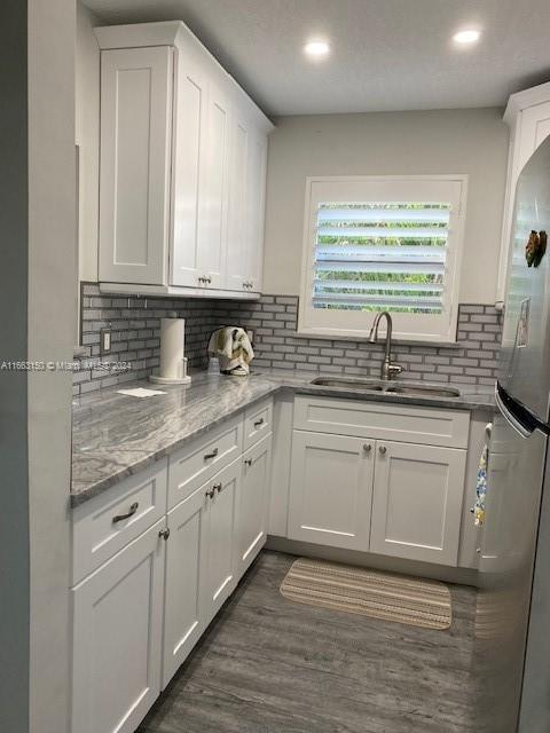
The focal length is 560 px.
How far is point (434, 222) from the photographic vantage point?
3268mm

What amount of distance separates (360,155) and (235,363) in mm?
1462

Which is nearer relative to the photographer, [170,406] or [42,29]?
[42,29]

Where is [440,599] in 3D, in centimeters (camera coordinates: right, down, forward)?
(83, 116, 281)

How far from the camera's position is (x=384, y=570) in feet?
10.1

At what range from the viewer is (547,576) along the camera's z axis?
3.04 ft

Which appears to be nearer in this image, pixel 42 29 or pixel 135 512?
pixel 42 29

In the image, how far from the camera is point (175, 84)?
88.7 inches

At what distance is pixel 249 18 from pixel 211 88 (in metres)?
0.37

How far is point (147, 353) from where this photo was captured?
2.87 m

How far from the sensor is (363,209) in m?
3.37

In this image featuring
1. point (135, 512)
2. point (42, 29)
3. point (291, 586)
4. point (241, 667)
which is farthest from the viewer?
point (291, 586)

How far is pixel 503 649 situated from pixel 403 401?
1.84m

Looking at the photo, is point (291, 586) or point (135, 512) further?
point (291, 586)

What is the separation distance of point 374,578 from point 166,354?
63.2 inches

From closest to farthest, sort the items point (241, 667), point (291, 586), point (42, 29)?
point (42, 29), point (241, 667), point (291, 586)

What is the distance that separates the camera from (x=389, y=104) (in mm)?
3184

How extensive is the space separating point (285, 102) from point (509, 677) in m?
3.04

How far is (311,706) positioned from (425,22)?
2636 millimetres

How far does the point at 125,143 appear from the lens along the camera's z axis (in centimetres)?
231

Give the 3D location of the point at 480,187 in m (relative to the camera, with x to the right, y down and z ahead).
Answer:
(1.17, -1.02, 3.20)

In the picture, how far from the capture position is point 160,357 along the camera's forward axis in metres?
2.78

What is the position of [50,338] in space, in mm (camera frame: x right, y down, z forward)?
(-464, -58, 1164)
